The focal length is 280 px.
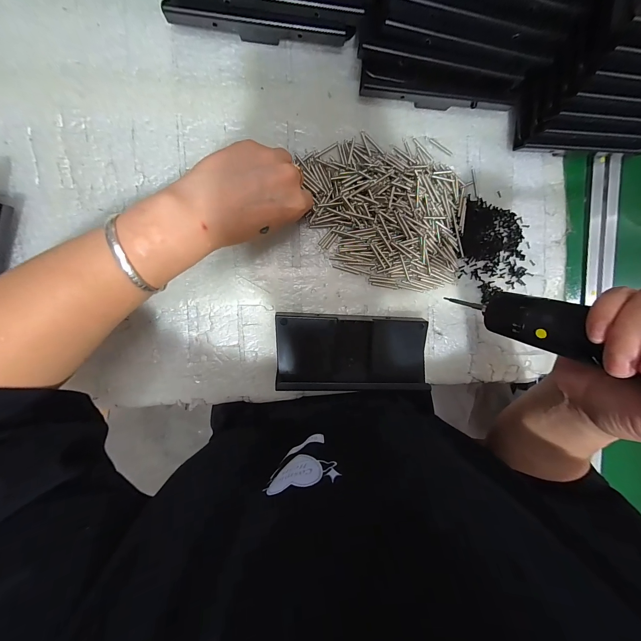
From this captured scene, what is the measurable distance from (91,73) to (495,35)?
379mm

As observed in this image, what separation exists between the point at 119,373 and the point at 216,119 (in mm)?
278

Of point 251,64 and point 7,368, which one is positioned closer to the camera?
point 7,368

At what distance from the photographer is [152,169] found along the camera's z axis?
0.282 meters

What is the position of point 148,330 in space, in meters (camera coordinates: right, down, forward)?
(-0.179, 0.011, 0.293)

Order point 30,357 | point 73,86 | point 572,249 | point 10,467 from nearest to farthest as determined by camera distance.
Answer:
point 10,467, point 30,357, point 73,86, point 572,249

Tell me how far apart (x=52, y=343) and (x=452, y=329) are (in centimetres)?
36.1

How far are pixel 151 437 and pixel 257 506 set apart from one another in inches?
40.30

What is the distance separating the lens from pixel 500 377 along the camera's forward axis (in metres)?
0.354

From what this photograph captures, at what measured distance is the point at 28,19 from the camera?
26.0 centimetres

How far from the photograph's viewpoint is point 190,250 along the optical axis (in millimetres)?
196

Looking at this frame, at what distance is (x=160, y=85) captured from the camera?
0.913 feet

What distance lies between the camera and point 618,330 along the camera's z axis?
146 millimetres

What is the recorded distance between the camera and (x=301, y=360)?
29.8cm

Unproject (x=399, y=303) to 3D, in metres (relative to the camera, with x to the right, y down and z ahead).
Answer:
(0.091, -0.020, 0.329)

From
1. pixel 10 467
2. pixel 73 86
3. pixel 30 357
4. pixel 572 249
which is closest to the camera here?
pixel 10 467

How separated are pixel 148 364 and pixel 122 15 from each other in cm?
34.1

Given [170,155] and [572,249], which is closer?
[170,155]

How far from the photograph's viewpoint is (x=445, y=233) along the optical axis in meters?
0.315

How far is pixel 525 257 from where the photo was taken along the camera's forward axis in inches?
13.55

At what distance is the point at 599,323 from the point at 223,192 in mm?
244

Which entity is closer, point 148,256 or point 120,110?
point 148,256

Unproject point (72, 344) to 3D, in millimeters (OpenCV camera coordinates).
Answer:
(-158, 15, 180)
